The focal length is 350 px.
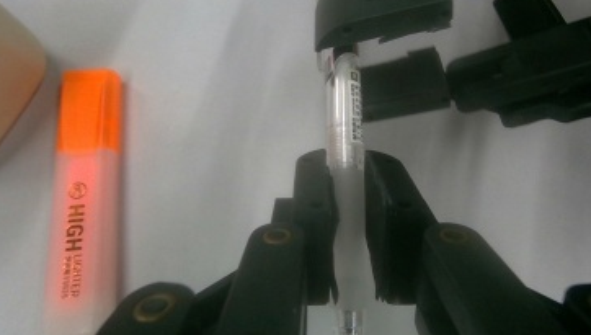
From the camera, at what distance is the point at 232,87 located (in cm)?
17.9

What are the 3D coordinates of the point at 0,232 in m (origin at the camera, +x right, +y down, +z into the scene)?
(-0.128, 0.028, 0.159)

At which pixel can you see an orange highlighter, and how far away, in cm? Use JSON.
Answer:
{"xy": [85, 200], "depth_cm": 15.1}

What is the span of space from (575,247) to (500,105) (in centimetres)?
10.1

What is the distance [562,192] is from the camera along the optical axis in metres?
0.176

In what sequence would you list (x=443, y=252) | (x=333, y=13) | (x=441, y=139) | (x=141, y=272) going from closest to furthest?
1. (x=443, y=252)
2. (x=333, y=13)
3. (x=141, y=272)
4. (x=441, y=139)

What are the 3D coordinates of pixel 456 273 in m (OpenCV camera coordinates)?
(0.027, 0.018, 0.057)

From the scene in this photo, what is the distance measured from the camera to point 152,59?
0.180 m

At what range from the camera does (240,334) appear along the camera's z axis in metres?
0.049

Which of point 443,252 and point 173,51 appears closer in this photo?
point 443,252

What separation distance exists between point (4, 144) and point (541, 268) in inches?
10.27

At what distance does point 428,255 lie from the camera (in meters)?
0.065

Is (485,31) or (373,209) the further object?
(485,31)

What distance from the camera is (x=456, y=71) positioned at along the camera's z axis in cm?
12.3

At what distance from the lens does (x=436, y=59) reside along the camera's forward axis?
0.403 feet

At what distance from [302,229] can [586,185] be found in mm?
183

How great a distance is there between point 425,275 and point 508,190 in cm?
13.6

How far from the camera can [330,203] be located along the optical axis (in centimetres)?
7.9
